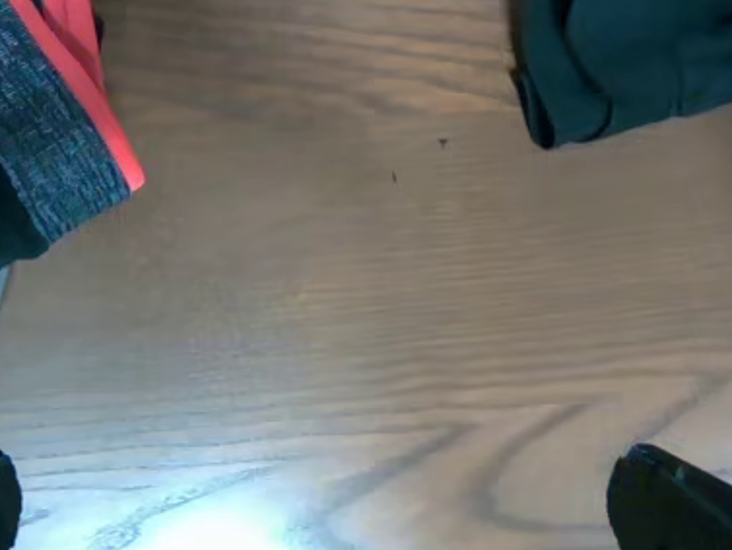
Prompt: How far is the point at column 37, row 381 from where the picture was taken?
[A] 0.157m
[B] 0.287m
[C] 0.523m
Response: [B]

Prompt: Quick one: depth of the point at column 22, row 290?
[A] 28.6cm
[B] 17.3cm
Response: [A]

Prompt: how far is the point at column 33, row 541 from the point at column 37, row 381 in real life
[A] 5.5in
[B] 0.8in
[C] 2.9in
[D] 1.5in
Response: [C]

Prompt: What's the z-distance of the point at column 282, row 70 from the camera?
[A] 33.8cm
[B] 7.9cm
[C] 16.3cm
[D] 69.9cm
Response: [A]

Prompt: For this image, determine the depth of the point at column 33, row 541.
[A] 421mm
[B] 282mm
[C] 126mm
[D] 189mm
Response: [B]

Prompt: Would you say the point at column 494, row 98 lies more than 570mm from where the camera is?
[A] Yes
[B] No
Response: [B]

